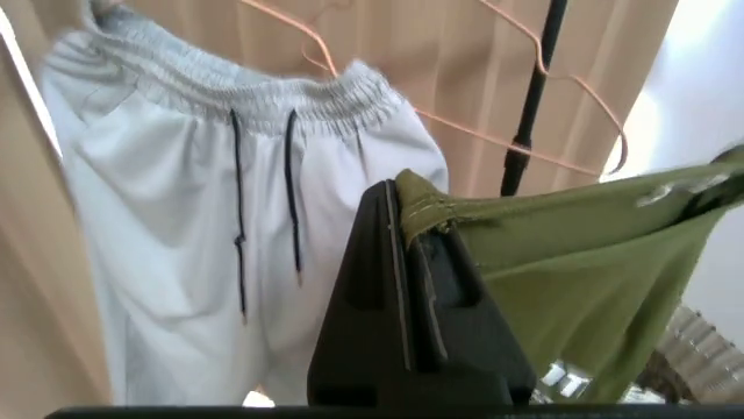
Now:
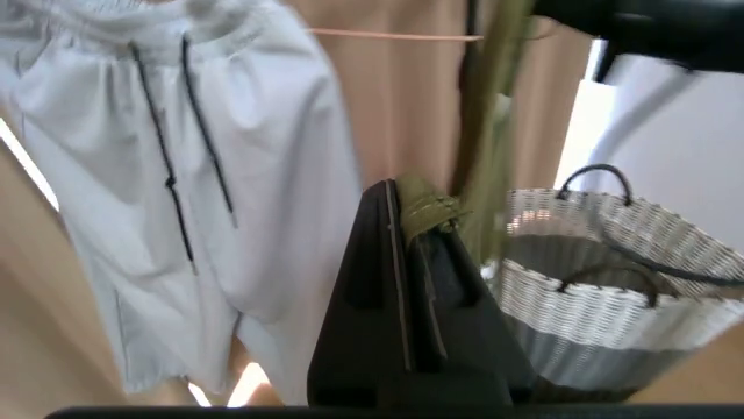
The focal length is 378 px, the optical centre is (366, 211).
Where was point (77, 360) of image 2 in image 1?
[75, 370]
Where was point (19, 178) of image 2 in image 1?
[63, 191]
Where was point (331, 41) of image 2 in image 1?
hidden
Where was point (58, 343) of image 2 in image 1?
[61, 352]
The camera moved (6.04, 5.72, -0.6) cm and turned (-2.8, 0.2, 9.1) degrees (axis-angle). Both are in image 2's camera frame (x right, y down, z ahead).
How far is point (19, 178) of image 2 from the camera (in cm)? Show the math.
In image 1: (63, 191)
Lens distortion: small
Corrected for the turn = (63, 191) rotated by (2.8, -0.2, -9.1) degrees = (60, 221)
Shift in y = 221 − 178 = 43 px
Pixels from centre = 221 − 211 = 10 px
Depth = (focal length × move down − pixels from centre × move ahead) / shift = (378 × 5.72 − 10 × (-0.6)) / 43 = (2162.16 − (-6)) / 43 = 2168.16 / 43 = 50.4 cm
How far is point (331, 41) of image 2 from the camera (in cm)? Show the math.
In image 1: hidden, so can't triangulate
Depth ≈ 67.4 cm
